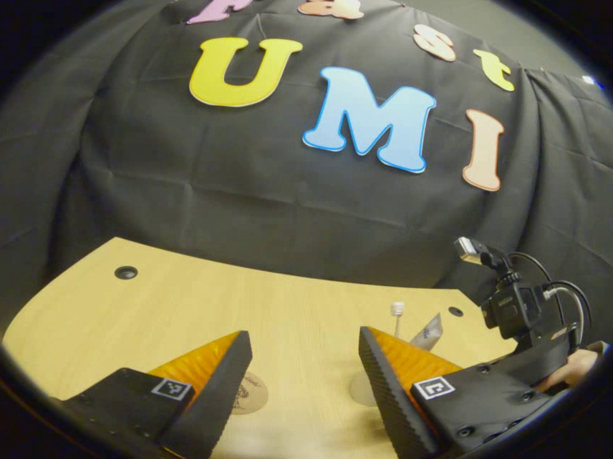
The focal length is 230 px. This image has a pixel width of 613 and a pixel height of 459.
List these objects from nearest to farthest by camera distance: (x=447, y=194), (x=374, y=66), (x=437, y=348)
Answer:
(x=437, y=348)
(x=374, y=66)
(x=447, y=194)

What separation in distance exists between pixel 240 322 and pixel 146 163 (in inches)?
26.09

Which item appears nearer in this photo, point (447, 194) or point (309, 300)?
point (309, 300)

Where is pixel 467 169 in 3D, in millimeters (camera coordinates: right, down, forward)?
(604, -261, 683)

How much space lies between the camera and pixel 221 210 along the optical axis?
69.1 cm

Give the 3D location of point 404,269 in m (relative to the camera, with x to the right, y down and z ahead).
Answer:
(0.372, 0.173, 0.798)

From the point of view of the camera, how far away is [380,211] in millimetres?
727

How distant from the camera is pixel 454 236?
2.541ft

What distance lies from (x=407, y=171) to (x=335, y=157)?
0.253 meters

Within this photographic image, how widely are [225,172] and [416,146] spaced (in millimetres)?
634

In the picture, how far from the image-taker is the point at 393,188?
708 mm

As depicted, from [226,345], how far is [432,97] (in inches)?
37.48

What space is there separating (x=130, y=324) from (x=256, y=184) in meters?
0.550

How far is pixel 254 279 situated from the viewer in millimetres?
606

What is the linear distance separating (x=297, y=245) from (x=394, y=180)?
40.4cm

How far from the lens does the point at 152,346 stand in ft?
0.933

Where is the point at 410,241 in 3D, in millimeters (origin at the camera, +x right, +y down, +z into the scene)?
(375, 48, 766)

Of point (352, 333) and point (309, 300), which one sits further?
point (309, 300)

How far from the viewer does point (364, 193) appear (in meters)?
0.708

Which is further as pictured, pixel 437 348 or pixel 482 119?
pixel 482 119

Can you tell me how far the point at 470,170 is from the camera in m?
0.683

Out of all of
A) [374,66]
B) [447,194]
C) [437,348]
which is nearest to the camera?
[437,348]

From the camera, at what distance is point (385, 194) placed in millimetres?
713
